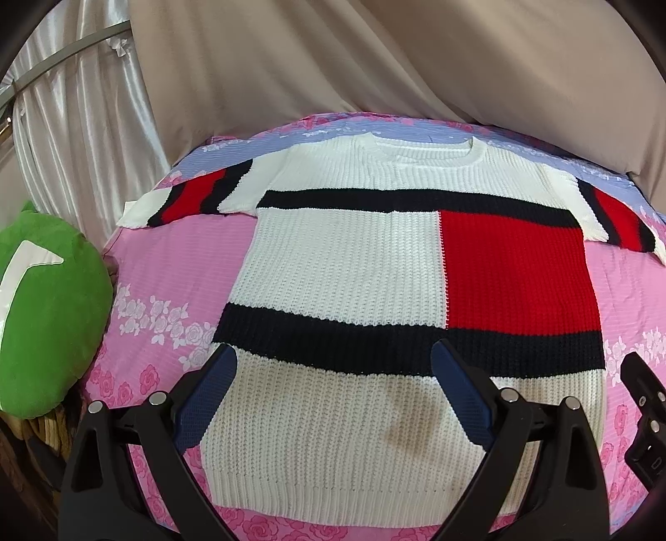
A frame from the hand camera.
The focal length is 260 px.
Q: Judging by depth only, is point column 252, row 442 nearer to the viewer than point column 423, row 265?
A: Yes.
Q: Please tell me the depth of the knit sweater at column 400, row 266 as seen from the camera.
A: ~25.6 cm.
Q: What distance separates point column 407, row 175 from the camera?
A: ~34.8 cm.
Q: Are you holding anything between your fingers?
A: No, nothing is gripped.
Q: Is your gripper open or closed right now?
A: It is open.
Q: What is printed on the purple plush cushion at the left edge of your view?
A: The plush cushion at the left is green, not purple, and the part of its marking you can see is a white shape.
